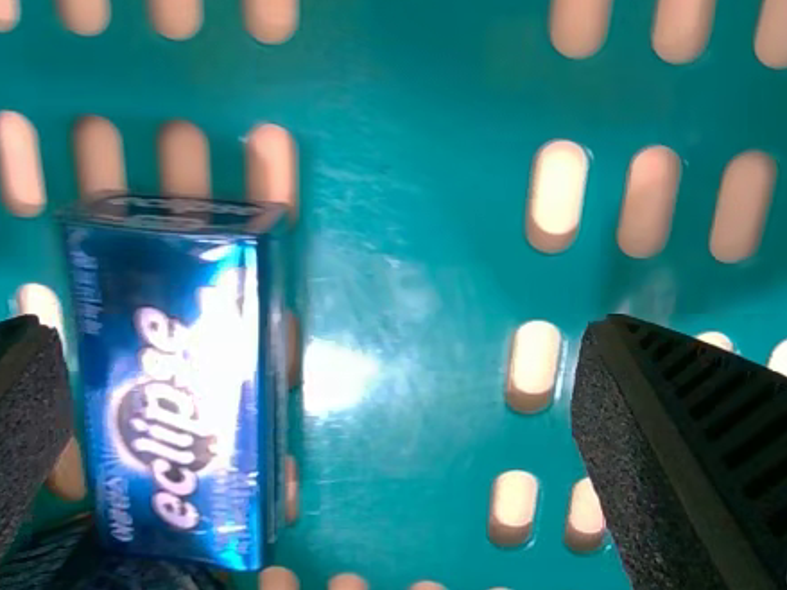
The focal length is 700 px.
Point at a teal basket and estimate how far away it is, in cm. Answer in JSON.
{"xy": [719, 26], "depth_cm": 12.5}
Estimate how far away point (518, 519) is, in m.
0.165
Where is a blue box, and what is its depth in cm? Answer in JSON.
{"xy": [178, 277], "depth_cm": 12.3}
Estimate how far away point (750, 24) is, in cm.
12.4
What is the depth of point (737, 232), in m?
0.138
